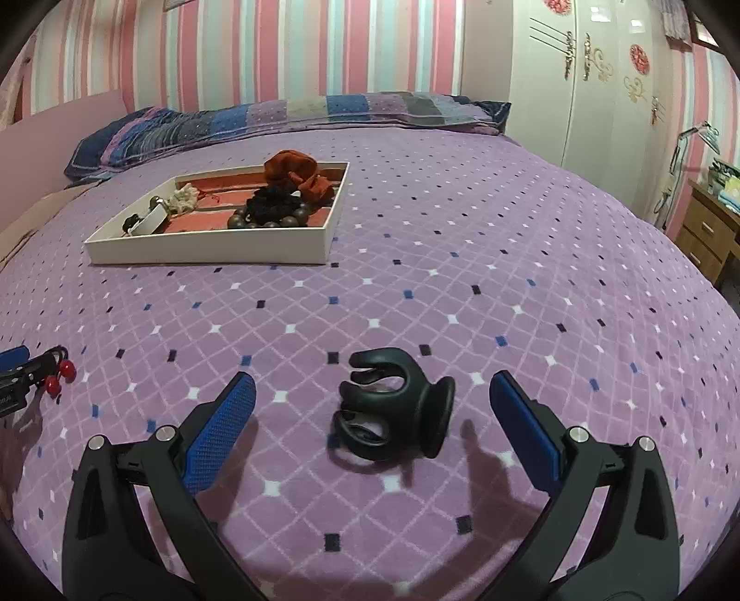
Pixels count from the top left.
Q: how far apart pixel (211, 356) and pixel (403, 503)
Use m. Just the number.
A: 0.135
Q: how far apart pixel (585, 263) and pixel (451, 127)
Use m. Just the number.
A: 1.045
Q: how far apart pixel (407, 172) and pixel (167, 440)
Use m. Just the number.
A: 0.496
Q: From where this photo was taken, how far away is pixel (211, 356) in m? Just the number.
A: 0.154
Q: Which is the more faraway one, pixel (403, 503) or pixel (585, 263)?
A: pixel (585, 263)
